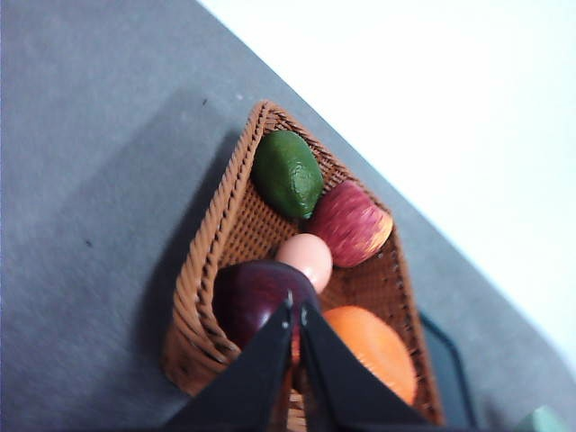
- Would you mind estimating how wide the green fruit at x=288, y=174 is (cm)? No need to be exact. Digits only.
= 6
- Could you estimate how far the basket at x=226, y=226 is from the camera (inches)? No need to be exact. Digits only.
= 9
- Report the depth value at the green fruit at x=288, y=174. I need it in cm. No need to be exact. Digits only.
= 35
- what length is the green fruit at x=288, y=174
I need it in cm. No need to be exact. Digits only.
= 8
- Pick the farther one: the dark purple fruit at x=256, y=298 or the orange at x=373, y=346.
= orange
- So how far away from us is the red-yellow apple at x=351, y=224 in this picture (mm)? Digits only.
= 352
